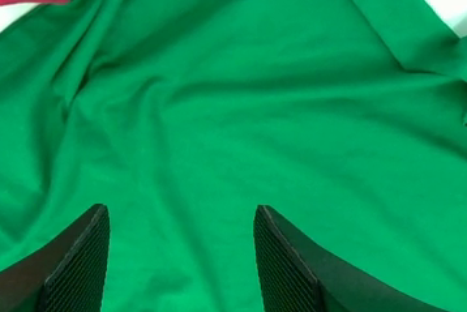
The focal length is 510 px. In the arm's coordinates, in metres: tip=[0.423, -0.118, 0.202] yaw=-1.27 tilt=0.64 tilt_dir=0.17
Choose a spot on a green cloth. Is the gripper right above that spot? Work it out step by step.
Green cloth: pixel (240, 59)
Spot straight below the gripper: (153, 112)
Error right in the picture ≈ 0.056 m
Error up in the picture ≈ 0.034 m
Picture right, in the arm's axes = (cos(yaw), sin(yaw)) = (cos(-1.27), sin(-1.27)) = (0.296, -0.955)
Picture up, in the arm's axes = (-sin(yaw), cos(yaw)) = (0.955, 0.296)
Move = error right × picture right + error up × picture up = 0.056 × (0.296, -0.955) + 0.034 × (0.955, 0.296) = (0.049, -0.043) m
New position = tip + move = (0.423, -0.118) + (0.049, -0.043) = (0.472, -0.161) m
Length of the move = √(0.049² + (-0.043)²) = 0.065 m
Lined up (within 0.02 m)? 0.065 ≥ 0.02, so no
